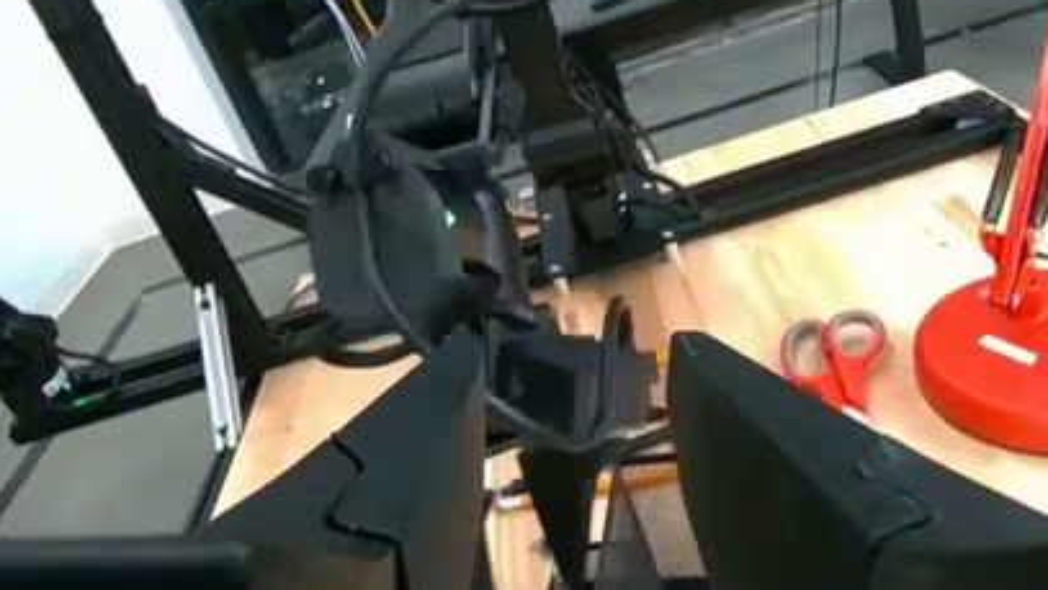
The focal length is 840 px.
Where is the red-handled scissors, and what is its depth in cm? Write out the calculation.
Position in the image: (832, 349)
Opposite edges: (784, 338), (870, 365)
Span in pixels = sqrt((870 - 784)**2 + (365 - 338)**2) = 90 px
Real span ~ 6.5 cm
Depth = focal length * real span / span in pixels = 840 * 6.5 / 90 = 60.7 cm
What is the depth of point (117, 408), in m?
0.854
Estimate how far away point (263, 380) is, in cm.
81.3
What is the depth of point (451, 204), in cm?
34.0
